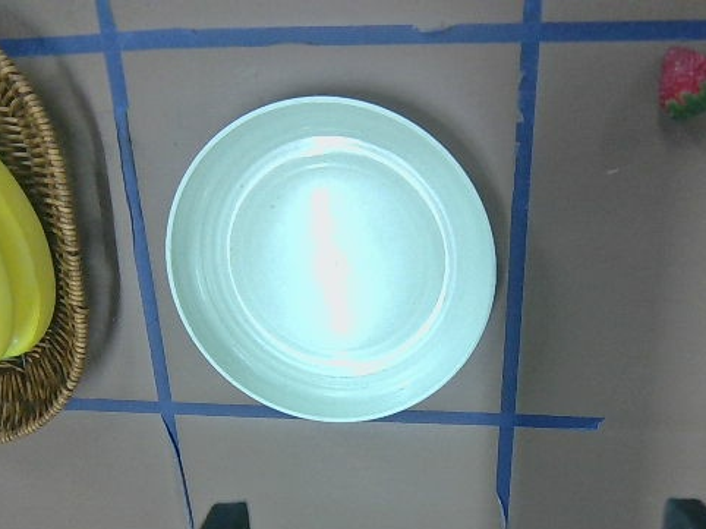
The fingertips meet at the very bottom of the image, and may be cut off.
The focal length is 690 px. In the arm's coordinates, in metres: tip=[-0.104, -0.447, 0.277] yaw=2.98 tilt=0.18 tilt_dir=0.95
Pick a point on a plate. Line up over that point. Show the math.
Plate: at (330, 248)
Spot straight below the gripper: (470, 254)
Gap right in the image: about -0.084 m
Gap up in the image: about 0.002 m
Image right, in the arm's axes = (cos(yaw), sin(yaw)) = (cos(2.98), sin(2.98)) = (-0.987, 0.161)
Image up, in the arm's axes = (-sin(yaw), cos(yaw)) = (-0.161, -0.987)
Move = gap right * image right + gap up * image up = -0.084 * (-0.987, 0.161) + 0.002 * (-0.161, -0.987) = (0.083, -0.015) m
New position = tip + move = (-0.104, -0.447) + (0.083, -0.015) = (-0.021, -0.462) m
Length of the move = sqrt(0.083^2 + (-0.015)^2) = 0.084 m
Lined up already (within 0.02 m)? 0.084 >= 0.02, so no
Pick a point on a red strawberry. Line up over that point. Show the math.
Red strawberry: at (692, 76)
Spot straight below the gripper: (470, 254)
Gap right in the image: about 0.110 m
Gap up in the image: about 0.094 m
Image right, in the arm's axes = (cos(yaw), sin(yaw)) = (cos(2.98), sin(2.98)) = (-0.987, 0.161)
Image up, in the arm's axes = (-sin(yaw), cos(yaw)) = (-0.161, -0.987)
Move = gap right * image right + gap up * image up = 0.110 * (-0.987, 0.161) + 0.094 * (-0.161, -0.987) = (-0.124, -0.075) m
New position = tip + move = (-0.104, -0.447) + (-0.124, -0.075) = (-0.228, -0.522) m
Length of the move = sqrt((-0.124)^2 + (-0.075)^2) = 0.145 m
Lined up already (within 0.02 m)? 0.145 >= 0.02, so no
